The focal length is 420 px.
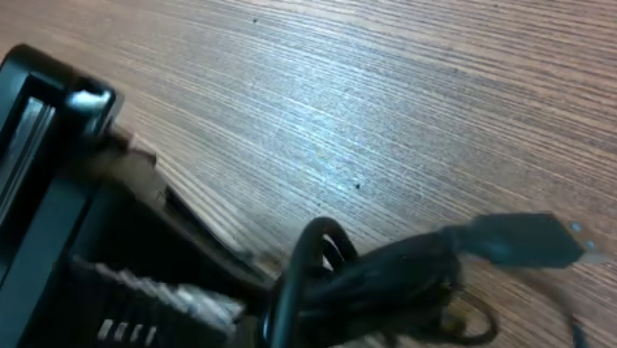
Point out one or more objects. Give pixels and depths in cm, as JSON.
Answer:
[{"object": "black silver-tipped plug", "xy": [522, 239], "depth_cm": 18.5}]

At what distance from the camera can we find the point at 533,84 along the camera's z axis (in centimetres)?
20.1

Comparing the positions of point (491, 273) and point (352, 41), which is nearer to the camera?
point (491, 273)

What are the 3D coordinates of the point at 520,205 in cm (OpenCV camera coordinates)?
(9.2, 1.4, 19.0)

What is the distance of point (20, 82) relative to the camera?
0.084 metres

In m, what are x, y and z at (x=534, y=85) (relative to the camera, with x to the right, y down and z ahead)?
(0.103, -0.040, 0.201)

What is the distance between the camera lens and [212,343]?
0.126 meters

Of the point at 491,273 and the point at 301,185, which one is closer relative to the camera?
the point at 491,273

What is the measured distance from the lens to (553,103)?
0.195m

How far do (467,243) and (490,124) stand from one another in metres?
0.057

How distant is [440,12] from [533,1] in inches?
1.68

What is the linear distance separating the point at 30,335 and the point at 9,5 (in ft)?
1.827

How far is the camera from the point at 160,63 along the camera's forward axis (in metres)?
0.327

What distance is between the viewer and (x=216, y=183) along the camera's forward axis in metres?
0.268

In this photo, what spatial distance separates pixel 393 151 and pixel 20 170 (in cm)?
17.1

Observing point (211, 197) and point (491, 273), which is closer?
point (491, 273)

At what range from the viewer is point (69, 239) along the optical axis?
90mm

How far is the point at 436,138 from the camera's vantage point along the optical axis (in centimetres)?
21.4
